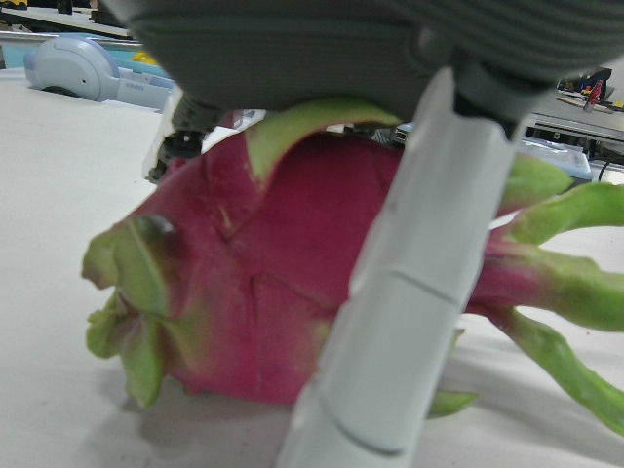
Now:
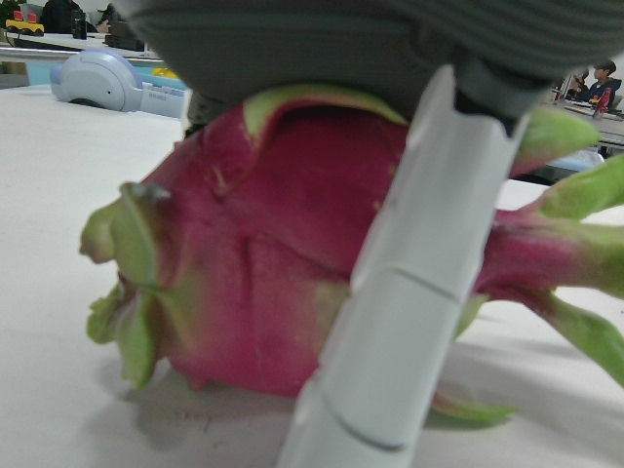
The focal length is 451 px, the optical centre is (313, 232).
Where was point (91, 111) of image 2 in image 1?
[65, 101]
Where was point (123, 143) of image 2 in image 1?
[94, 139]
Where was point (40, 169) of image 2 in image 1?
[2, 168]
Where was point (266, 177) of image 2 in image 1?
moved
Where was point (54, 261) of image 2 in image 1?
[3, 277]
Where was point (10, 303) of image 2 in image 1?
out of view
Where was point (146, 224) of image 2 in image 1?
moved
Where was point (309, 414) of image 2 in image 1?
on the gripper
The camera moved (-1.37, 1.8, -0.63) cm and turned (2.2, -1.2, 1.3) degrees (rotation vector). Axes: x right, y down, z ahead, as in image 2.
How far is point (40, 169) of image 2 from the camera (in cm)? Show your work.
Match in image 1: (2, 168)
Lens distortion: small
Without the rotation = (2, 168) rotated by (-2.2, 1.2, -1.3) degrees = (16, 193)
Disparity in x = 16 − 40 = -24 px
Pixels from centre = 16 − 313 = -297 px
Depth = (focal length × move right − pixels from centre × move ahead) ÷ disparity = (451 × (-1.37) − (-297) × (-0.63)) ÷ (-24) = (-617.87 − 187.11) ÷ (-24) = -804.98 ÷ (-24) = 33.5 cm
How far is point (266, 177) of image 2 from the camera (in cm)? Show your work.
Match in image 1: it moved, so can't triangulate
Estimated depth ≈ 10.8 cm
